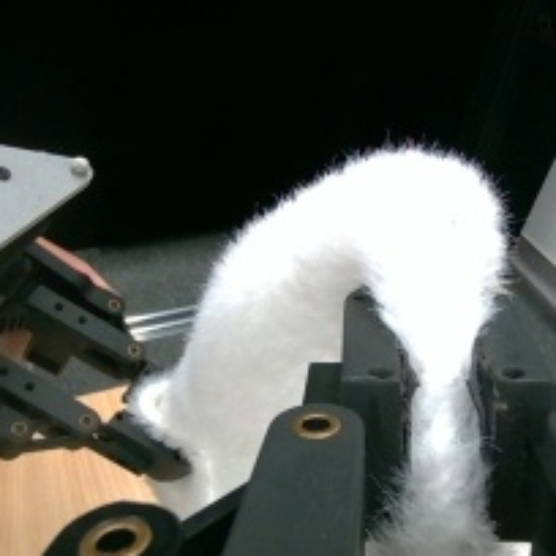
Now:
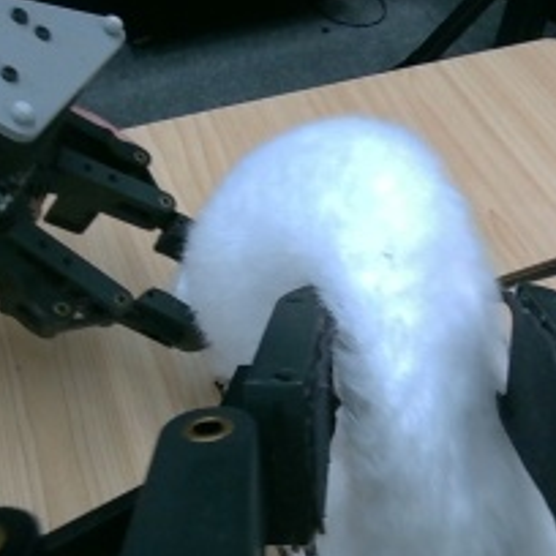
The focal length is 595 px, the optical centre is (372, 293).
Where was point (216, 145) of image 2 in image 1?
hidden
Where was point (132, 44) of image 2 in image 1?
[100, 241]
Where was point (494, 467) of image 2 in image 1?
out of view
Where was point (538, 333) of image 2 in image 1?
on the gripper
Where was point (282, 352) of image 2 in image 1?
on the gripper
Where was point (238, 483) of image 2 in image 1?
on the gripper
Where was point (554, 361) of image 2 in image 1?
on the gripper
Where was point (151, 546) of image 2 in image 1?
on the gripper
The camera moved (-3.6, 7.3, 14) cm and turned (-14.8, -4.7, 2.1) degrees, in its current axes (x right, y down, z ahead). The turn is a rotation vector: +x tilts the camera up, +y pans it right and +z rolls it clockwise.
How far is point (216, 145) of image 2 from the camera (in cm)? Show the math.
Match in image 1: hidden, so can't triangulate
Estimated depth ≈ 41.4 cm
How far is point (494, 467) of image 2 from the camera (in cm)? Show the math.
Match in image 1: out of view, so can't triangulate
Estimated depth ≈ 10.3 cm
